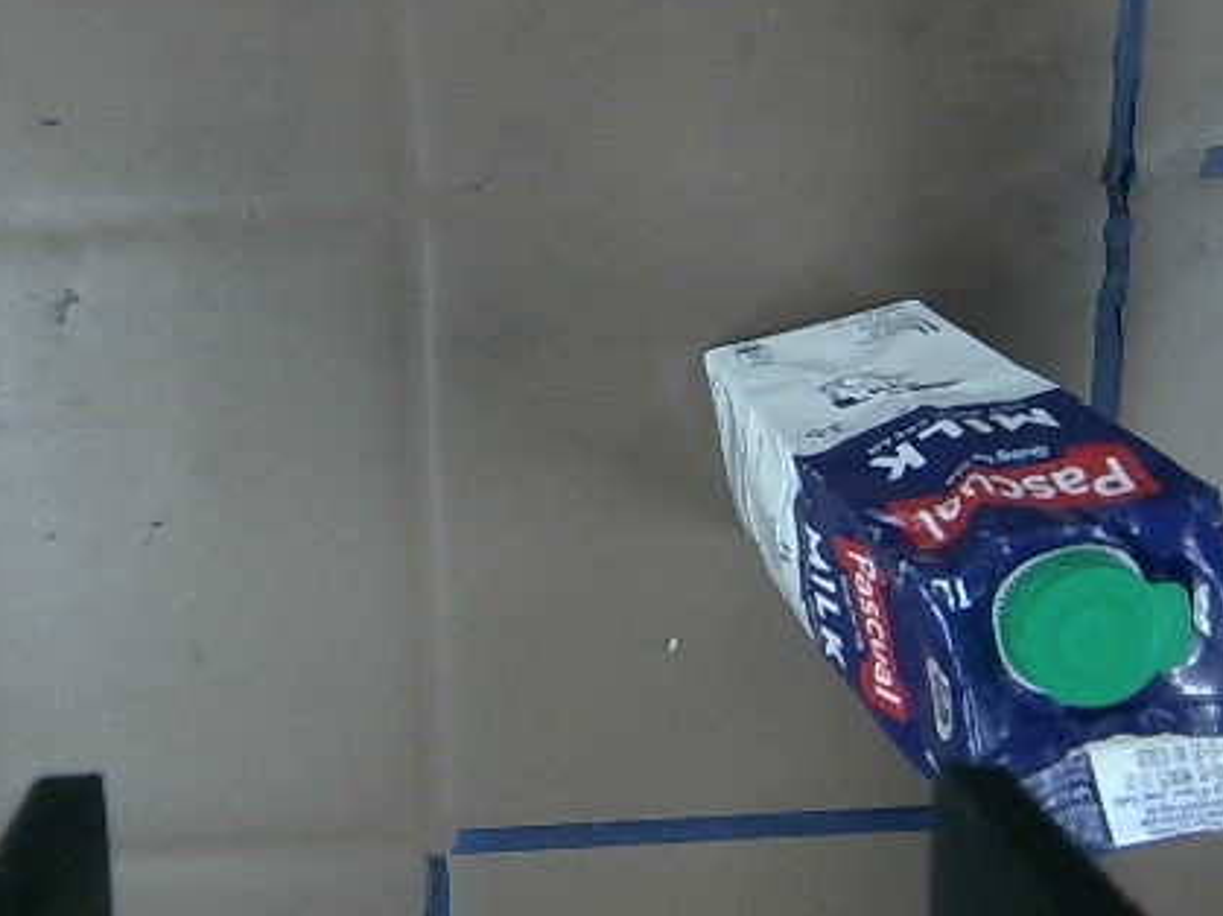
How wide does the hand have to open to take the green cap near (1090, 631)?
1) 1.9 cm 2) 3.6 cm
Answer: 2)
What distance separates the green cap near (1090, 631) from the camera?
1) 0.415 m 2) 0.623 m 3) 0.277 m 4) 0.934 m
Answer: 3)
